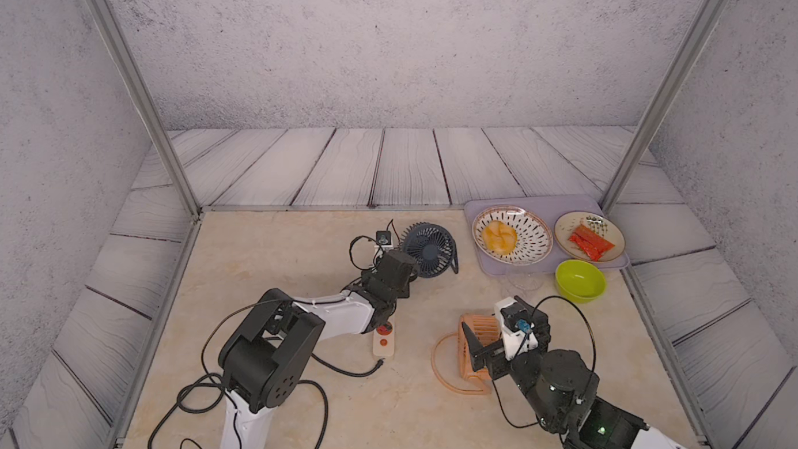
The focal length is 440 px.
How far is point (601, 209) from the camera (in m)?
1.224
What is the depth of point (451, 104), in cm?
102.5
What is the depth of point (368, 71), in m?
0.972
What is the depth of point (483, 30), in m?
0.902
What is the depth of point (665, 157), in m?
1.024
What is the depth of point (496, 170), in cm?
117.5
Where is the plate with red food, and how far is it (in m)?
(584, 236), 1.131 m
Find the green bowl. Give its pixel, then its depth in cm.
(577, 280), 104.0 cm
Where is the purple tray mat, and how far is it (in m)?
(554, 257), 1.087 m
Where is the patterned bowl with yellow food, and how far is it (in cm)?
(513, 235), 113.2 cm
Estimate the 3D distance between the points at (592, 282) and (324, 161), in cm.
73.0
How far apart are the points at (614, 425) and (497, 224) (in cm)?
63.8
